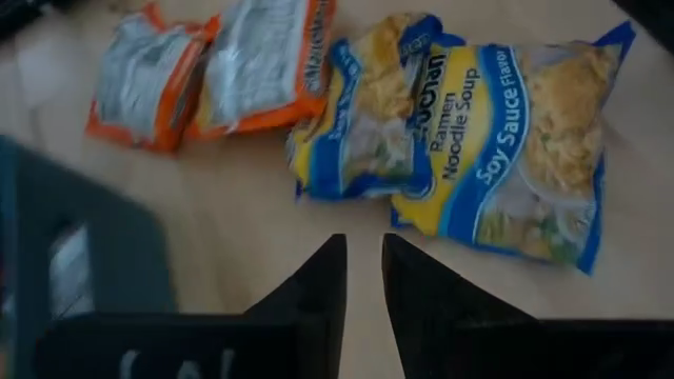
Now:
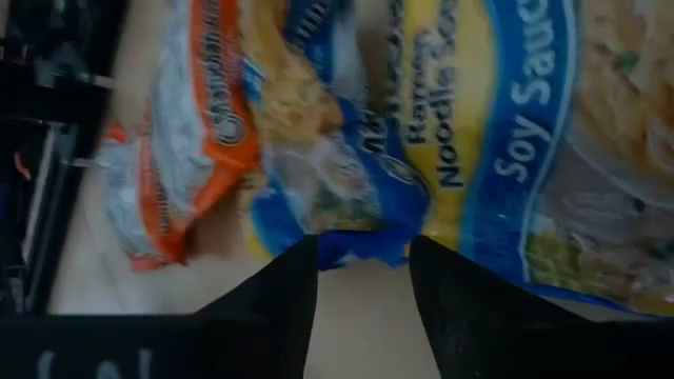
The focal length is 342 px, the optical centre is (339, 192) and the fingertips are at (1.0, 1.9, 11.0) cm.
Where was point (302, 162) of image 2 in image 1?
[371, 126]
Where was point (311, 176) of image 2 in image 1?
[373, 136]
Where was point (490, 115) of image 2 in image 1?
[484, 145]
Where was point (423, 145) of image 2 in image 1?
[440, 153]
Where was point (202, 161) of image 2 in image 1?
[289, 96]
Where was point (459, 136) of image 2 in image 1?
[463, 152]
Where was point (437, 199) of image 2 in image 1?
[437, 185]
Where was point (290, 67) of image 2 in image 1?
[396, 72]
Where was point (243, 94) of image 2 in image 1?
[332, 67]
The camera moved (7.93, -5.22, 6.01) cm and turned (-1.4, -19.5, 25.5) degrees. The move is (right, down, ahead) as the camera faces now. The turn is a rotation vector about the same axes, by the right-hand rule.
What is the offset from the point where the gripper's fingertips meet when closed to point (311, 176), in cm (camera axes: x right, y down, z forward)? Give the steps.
In image 1: (373, 136)
Lens distortion: small
Corrected for the turn = (373, 136) rotated by (1.4, 19.5, -25.5) degrees = (463, 85)
Parallax in x = 463 - 311 = 152 px
Pixels from centre = 463 - 339 = 124 px
Depth = (focal length * move right - pixels from centre * move ahead) / parallax = (342 * 7.93 - 124 * 6.01) / 152 = (2712.06 - 745.24) / 152 = 1966.82 / 152 = 12.9 cm
Right of the camera = (x - centre x) * depth / focal length = (311 - 339) * 12.9 / 342 = -1.1 cm
Down from the camera = (y - centre y) * depth / focal length = (176 - 192) * 12.9 / 342 = -0.6 cm
From the fingertips = (right, down, depth) - fingertips = (-1.1, -0.6, 12.9) - (1.0, 1.9, 11.0) = (-2.1, -2.5, 1.9) cm
Between the fingers? no
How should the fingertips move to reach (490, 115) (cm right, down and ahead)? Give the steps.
In image 1: (484, 145)
Lens distortion: small
Corrected for the turn = (484, 145) rotated by (1.4, 19.5, -25.5) degrees = (600, 24)
Parallax in x = 600 - 490 = 110 px
Pixels from centre = 600 - 339 = 261 px
Depth = (focal length * move right - pixels from centre * move ahead) / parallax = (342 * 7.93 - 261 * 6.01) / 110 = (2712.06 - 1568.61) / 110 = 1143.45 / 110 = 10.4 cm
Right of the camera = (x - centre x) * depth / focal length = (490 - 339) * 10.4 / 342 = 4.6 cm
Down from the camera = (y - centre y) * depth / focal length = (115 - 192) * 10.4 / 342 = -2.3 cm
From the fingertips = (right, down, depth) - fingertips = (4.6, -2.3, 10.4) - (1.0, 1.9, 11.0) = (3.6, -4.2, -0.6) cm
Between the fingers? no
